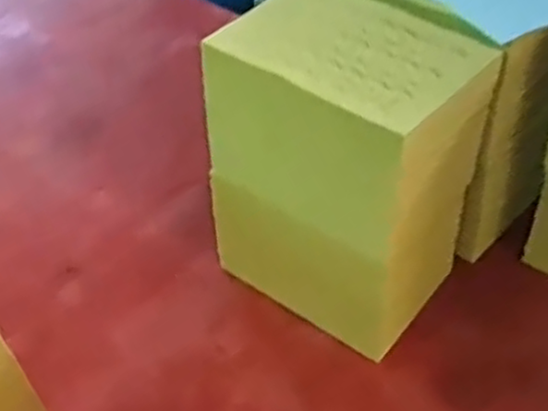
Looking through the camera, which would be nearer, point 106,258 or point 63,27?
point 106,258

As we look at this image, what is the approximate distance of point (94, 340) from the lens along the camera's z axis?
22.40 inches

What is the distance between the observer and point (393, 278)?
51.7cm

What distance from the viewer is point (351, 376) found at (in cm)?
55.6

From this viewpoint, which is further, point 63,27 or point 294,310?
point 63,27

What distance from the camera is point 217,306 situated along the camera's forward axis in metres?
0.59

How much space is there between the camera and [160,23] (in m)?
0.86

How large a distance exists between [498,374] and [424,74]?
9.49 inches

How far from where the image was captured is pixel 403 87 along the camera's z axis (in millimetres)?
462

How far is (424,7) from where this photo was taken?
1.687 feet

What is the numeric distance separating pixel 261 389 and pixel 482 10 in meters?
0.41

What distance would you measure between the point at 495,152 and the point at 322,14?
16.6 centimetres

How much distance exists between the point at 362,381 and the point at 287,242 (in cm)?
12.1

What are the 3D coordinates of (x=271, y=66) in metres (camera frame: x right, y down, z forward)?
(-0.003, -0.088, 0.478)

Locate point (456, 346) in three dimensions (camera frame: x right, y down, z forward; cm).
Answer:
(14.3, 11.3, 58.0)

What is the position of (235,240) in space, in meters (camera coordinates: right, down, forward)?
(-0.032, 0.029, 0.586)

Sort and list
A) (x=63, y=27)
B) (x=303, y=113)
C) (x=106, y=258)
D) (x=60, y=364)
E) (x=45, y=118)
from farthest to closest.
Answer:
(x=63, y=27), (x=45, y=118), (x=106, y=258), (x=60, y=364), (x=303, y=113)

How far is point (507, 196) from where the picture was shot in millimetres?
601

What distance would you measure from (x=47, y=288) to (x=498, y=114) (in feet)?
1.23

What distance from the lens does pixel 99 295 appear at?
0.60 meters

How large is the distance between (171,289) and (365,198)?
202mm

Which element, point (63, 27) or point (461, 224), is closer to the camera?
point (461, 224)

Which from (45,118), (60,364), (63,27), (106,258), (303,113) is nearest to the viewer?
(303,113)
